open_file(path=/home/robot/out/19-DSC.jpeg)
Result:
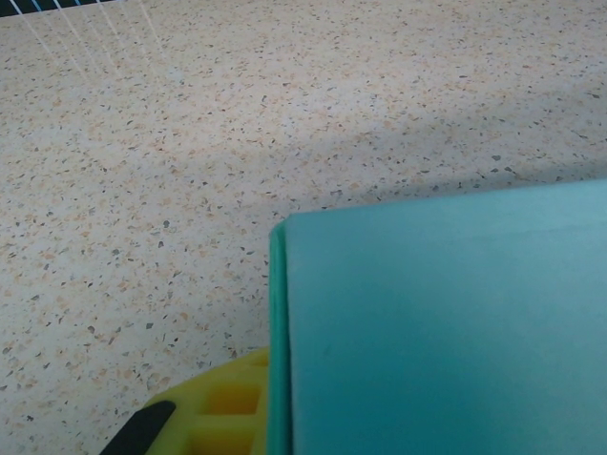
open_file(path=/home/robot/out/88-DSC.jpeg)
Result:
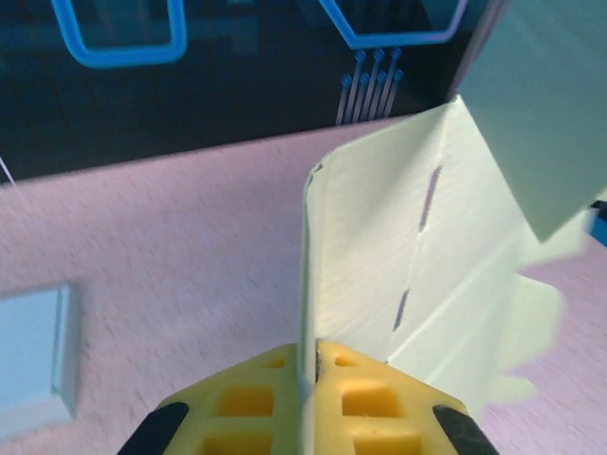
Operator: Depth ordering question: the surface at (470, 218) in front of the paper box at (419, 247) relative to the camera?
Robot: No
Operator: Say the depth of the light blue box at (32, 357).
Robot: 29.4 centimeters
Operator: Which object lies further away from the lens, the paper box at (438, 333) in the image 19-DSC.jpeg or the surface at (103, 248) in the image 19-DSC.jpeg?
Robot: The surface at (103, 248) in the image 19-DSC.jpeg
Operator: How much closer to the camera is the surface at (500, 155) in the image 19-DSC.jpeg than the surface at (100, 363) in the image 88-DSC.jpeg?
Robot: 15.0 centimeters
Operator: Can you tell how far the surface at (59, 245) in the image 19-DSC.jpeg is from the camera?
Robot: 18.4 centimeters
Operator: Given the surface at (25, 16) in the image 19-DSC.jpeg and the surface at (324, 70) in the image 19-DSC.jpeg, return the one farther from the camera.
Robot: The surface at (25, 16) in the image 19-DSC.jpeg
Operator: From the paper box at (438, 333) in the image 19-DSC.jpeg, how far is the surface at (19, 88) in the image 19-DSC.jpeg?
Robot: 33.7 centimeters
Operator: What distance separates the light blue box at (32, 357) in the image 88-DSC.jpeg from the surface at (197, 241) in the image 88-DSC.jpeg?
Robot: 19.9 centimeters
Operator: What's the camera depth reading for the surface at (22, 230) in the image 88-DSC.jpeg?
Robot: 43.1 centimeters
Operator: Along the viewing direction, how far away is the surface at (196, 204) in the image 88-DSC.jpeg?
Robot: 49.4 centimeters
